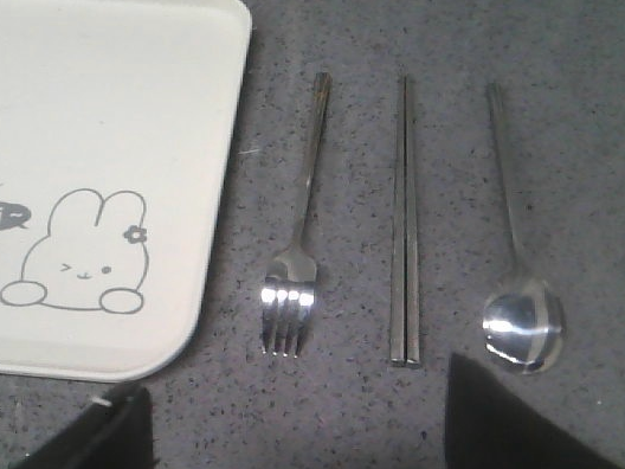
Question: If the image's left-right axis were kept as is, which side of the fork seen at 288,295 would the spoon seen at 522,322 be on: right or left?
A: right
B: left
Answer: A

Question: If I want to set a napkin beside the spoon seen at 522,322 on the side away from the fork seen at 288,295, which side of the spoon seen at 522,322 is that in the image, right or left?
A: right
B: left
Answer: A

